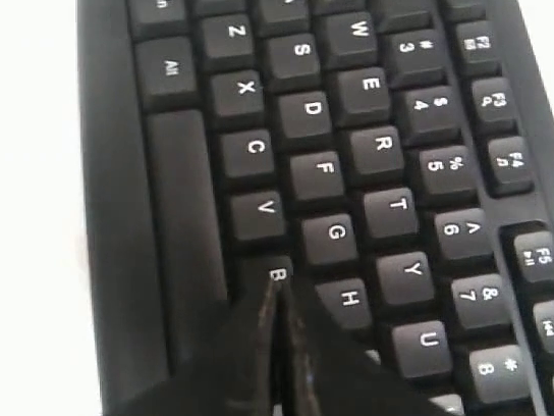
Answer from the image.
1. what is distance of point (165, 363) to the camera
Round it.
14 cm
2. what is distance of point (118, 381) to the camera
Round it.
14 cm
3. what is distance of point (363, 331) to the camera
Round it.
14 cm
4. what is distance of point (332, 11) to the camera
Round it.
16 cm
